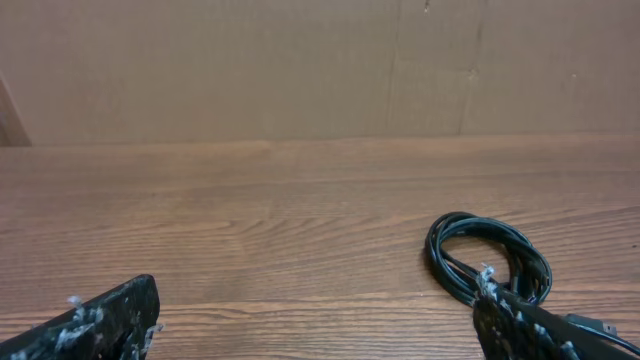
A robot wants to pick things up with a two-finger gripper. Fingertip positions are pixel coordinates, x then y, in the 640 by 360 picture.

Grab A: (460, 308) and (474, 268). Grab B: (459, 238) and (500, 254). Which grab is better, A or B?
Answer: A

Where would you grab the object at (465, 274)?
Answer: [[418, 238], [458, 252]]

